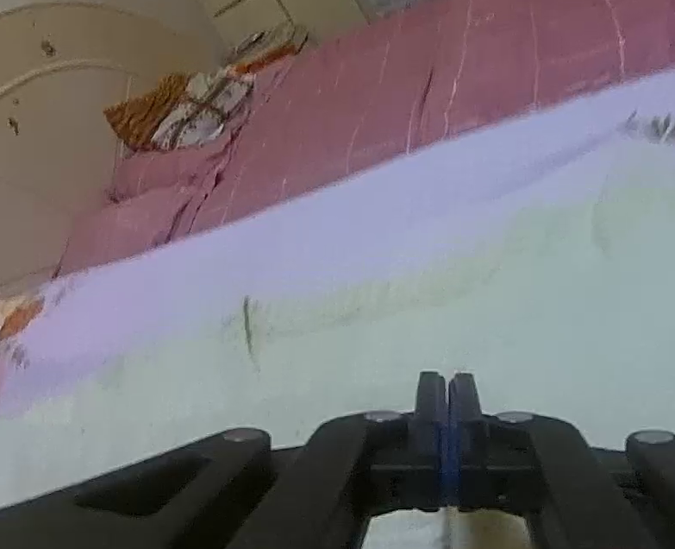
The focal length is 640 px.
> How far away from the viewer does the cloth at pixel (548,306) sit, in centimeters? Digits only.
23.5
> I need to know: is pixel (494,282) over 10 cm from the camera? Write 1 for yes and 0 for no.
1
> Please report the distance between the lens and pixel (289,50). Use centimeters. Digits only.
227.5
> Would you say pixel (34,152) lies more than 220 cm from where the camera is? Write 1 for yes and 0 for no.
0
